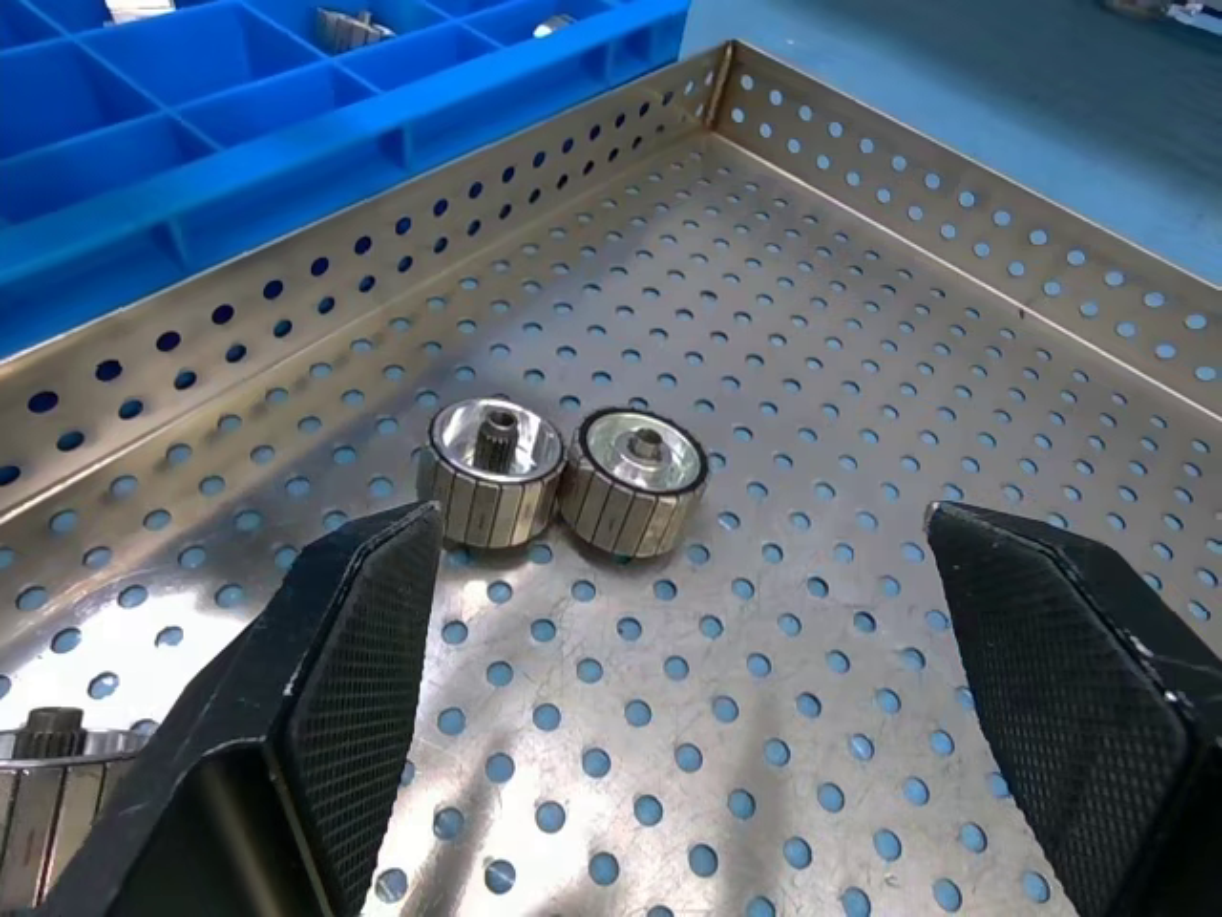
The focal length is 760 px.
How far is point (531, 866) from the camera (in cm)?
15.0
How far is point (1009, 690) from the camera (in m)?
0.081
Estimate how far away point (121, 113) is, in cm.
23.2
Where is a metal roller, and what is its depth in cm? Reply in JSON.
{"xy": [634, 482], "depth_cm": 18.2}
